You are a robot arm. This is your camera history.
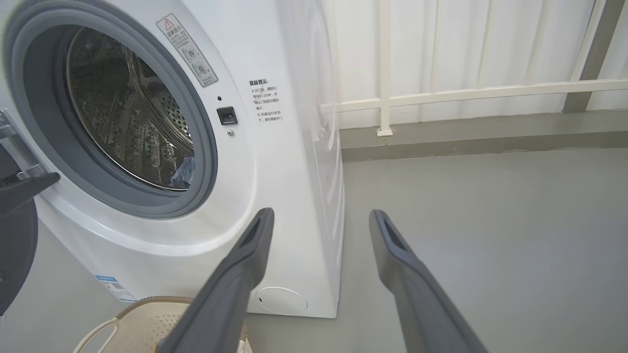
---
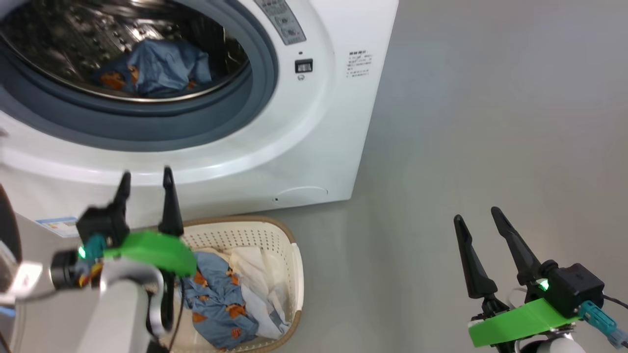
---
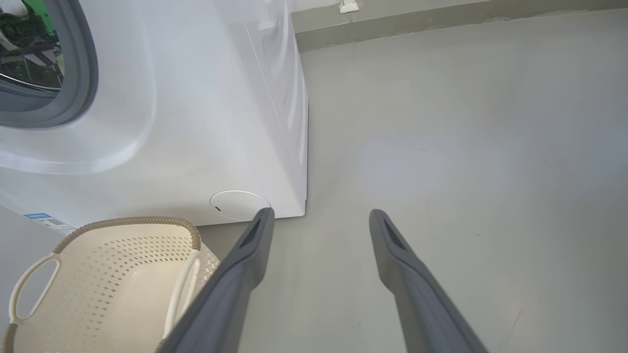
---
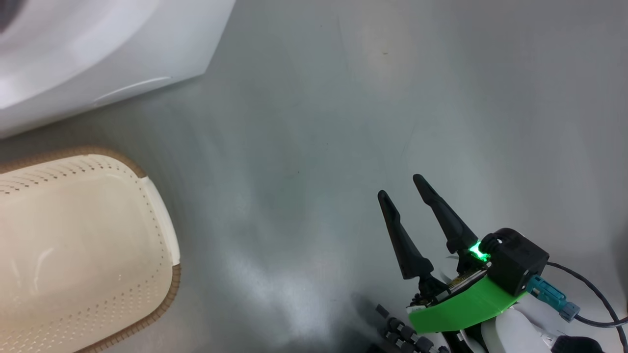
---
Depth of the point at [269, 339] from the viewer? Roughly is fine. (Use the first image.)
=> It's about 50 cm away.
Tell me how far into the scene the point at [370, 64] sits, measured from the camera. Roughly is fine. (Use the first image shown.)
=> I'd say 95 cm.
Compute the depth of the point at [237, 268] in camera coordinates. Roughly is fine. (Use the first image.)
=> I'd estimate 7 cm.
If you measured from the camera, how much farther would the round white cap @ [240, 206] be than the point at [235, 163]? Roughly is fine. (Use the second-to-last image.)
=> Something like 10 cm.
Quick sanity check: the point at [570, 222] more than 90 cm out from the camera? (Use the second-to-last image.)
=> Nope
